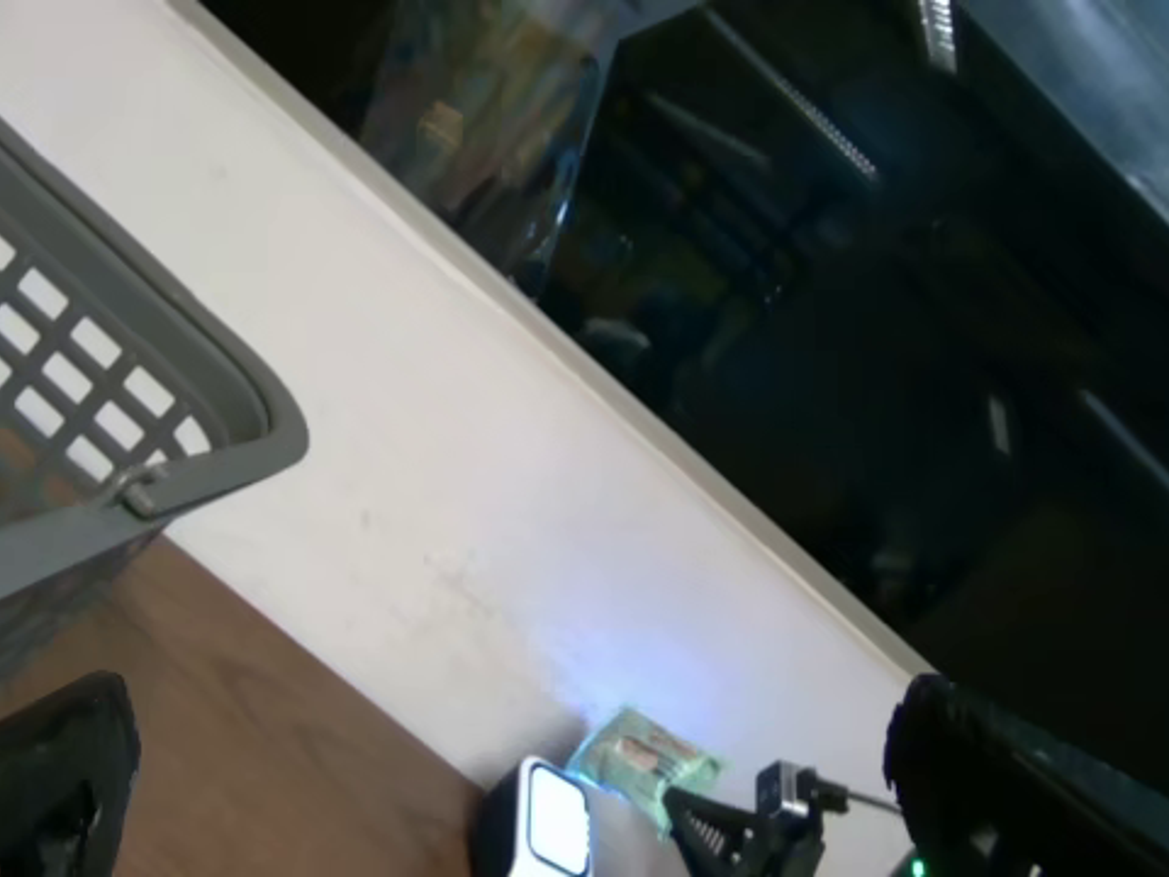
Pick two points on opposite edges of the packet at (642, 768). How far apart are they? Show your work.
Actual span ≈ 6.5 cm
Edges: (626, 795), (667, 732)
Apparent span = sqrt((667 - 626)^2 + (795 - 732)^2) = 75 px
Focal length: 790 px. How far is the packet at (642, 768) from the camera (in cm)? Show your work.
Distance = focal length * actual span / apparent span = 790 * 6.5 / 75 = 68.5 cm
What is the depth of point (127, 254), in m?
0.381
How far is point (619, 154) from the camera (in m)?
0.703
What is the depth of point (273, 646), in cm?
70.5
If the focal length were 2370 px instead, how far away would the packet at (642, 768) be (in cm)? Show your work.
Distance = focal length * actual span / apparent span = 2370 * 6.5 / 75 = 205.4 cm
